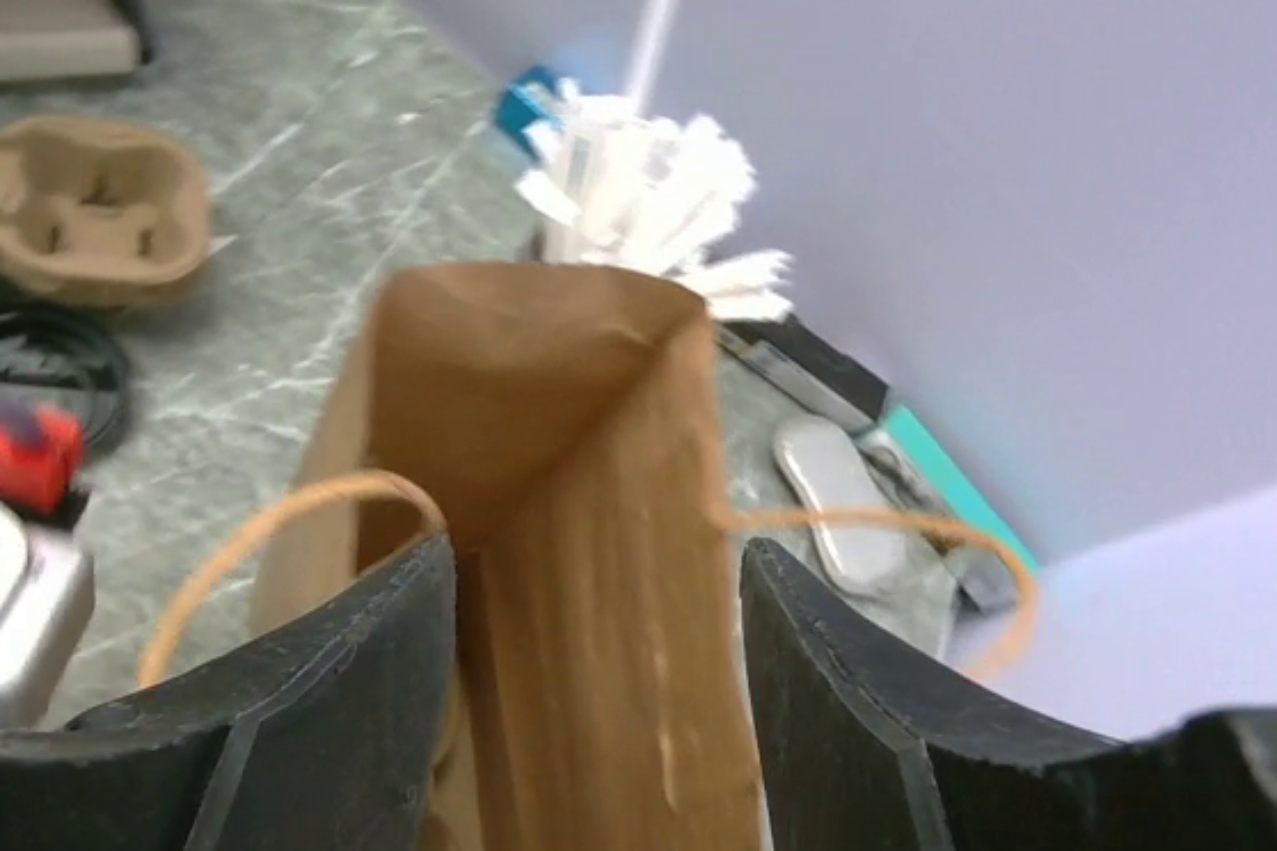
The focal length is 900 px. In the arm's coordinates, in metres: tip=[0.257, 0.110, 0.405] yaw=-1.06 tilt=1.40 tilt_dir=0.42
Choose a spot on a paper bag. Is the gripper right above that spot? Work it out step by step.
Paper bag: pixel (538, 394)
Spot straight below the gripper: (275, 808)
Gap right in the image ~ 0.044 m
Gap up in the image ~ 0.129 m
Image right, in the arm's axes = (cos(yaw), sin(yaw)) = (cos(-1.06), sin(-1.06)) = (0.489, -0.872)
Image up, in the arm's axes = (-sin(yaw), cos(yaw)) = (0.872, 0.489)
Move = gap right * image right + gap up * image up = 0.044 * (0.489, -0.872) + 0.129 * (0.872, 0.489) = (0.134, 0.025) m
Target = tip + move = (0.257, 0.110) + (0.134, 0.025) = (0.391, 0.135) m
Distance to move = sqrt(0.134**2 + 0.025**2) = 0.136 m
Lined up (within 0.02 m)? 0.136 >= 0.02, so no
